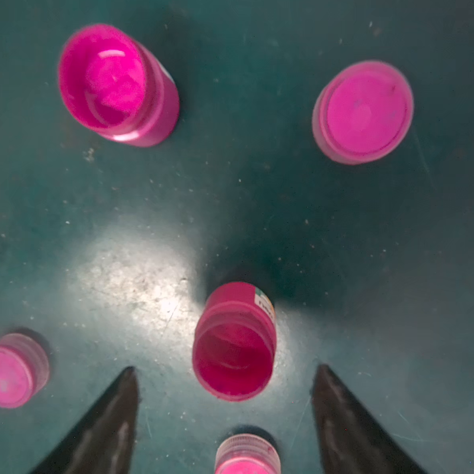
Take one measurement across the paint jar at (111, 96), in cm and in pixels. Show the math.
Physical size ≈ 3.1 cm
Opposite edges: (90, 129), (145, 48)
Size in pixels = √((145 − 90)² + (129 − 48)²) = 98 px
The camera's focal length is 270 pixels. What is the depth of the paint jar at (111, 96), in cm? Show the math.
Distance = focal length × physical size / size in pixels = 270 × 3.1 / 98 = 8.5 cm
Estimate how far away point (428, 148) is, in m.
0.109
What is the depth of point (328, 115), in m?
0.100
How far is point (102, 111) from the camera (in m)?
0.094
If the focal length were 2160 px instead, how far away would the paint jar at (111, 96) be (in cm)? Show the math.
Distance = focal length × physical size / size in pixels = 2160 × 3.1 / 98 = 68.3 cm
